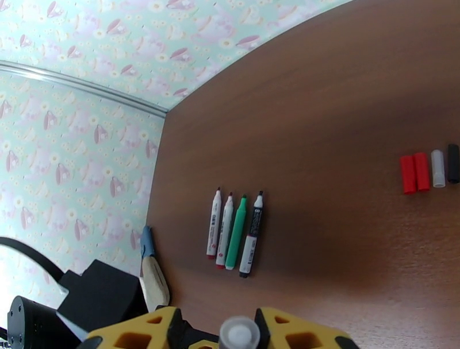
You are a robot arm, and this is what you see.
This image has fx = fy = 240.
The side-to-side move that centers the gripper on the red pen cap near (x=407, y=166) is 7.3 inches to the right.
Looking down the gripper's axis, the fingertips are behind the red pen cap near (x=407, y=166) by 4.9 inches.
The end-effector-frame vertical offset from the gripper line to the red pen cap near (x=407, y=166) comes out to 0.8 inches up.
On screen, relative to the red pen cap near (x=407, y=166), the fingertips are lower.
